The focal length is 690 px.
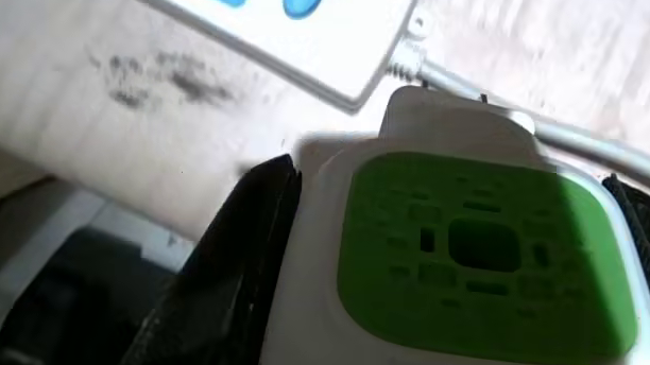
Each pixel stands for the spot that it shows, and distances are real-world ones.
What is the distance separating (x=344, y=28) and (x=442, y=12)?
49 millimetres

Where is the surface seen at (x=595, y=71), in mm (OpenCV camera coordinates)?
(107, -44, 262)

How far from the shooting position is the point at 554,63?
26.3 cm

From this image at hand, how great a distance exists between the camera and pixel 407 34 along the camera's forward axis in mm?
263

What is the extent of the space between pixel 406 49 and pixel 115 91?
10.9cm

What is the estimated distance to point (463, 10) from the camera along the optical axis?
0.866 feet

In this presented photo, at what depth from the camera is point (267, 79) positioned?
264mm

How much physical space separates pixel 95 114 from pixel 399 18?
4.66 inches

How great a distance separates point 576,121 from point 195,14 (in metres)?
0.15

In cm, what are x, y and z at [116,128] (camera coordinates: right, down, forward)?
(-7.6, -2.0, 26.5)

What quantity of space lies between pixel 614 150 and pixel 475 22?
0.240ft

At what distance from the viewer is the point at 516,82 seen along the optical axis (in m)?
0.26

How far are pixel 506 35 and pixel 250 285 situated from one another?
0.20 metres

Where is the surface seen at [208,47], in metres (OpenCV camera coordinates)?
(-0.042, -0.050, 0.265)

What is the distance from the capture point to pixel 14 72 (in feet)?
0.88

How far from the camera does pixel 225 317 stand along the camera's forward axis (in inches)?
3.64

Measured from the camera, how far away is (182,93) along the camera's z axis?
0.27 m

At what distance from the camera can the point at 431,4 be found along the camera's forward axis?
0.867 ft
